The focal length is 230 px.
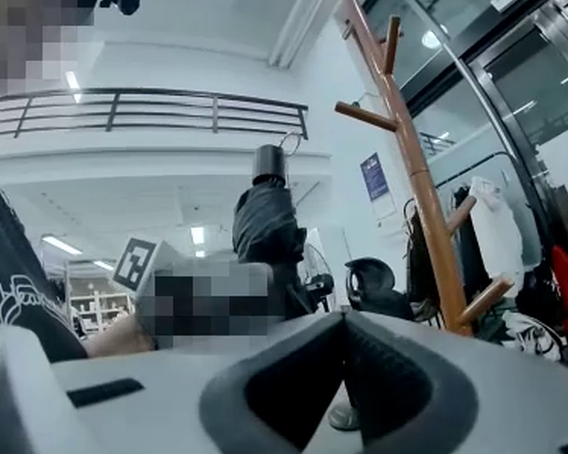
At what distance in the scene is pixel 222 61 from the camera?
3.161 m

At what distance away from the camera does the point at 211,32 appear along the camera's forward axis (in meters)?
3.020

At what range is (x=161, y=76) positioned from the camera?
2769 millimetres

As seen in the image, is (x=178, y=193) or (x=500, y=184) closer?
(x=500, y=184)

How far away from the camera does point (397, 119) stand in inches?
10.98

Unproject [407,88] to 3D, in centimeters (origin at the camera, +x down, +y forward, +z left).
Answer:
(-136.9, 178.2, -116.1)

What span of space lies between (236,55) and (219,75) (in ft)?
2.143

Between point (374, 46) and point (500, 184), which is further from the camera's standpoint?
point (500, 184)

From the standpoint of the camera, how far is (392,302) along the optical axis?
720 millimetres

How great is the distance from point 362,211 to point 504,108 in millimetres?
1663

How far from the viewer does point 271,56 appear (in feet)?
10.712

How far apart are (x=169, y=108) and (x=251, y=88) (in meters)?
1.188

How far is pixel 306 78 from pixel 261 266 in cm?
376.1

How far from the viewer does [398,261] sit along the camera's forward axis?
1.926 metres

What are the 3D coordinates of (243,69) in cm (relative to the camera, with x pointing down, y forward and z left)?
(-244.1, 321.7, 75.0)

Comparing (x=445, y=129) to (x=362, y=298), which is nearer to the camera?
(x=362, y=298)

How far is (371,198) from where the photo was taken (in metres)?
2.176

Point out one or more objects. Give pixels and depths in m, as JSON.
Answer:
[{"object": "stand", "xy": [413, 181], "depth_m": 0.266}, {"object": "umbrella", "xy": [261, 225], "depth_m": 0.221}]
